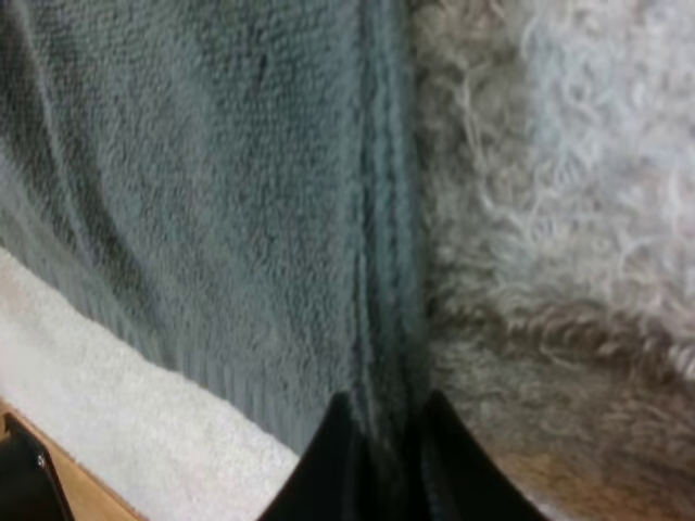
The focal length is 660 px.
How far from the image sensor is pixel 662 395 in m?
0.093

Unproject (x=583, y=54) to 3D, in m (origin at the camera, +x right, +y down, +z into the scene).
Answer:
(0.027, -0.026, 0.080)

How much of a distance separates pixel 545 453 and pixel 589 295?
0.033 meters

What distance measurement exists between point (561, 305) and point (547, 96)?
3.0 cm

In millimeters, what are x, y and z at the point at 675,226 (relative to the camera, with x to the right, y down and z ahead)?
(40, -6, 83)

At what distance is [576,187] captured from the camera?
0.087 meters

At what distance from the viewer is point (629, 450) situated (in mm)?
101

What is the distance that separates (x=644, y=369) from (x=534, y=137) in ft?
0.119

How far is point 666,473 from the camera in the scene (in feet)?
0.323

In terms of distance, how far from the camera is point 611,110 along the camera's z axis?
8.2 centimetres

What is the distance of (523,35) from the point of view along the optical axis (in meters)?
0.083

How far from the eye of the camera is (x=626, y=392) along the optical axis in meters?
0.097

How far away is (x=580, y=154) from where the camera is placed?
0.278 ft

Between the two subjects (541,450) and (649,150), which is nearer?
(649,150)

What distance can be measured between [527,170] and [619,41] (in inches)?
0.77

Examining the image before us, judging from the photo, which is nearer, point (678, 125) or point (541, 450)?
point (678, 125)

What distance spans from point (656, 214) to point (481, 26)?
0.033m

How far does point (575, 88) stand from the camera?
0.082 m

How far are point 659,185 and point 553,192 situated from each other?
0.042ft

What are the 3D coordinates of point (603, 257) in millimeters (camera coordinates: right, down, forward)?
(33, -2, 89)
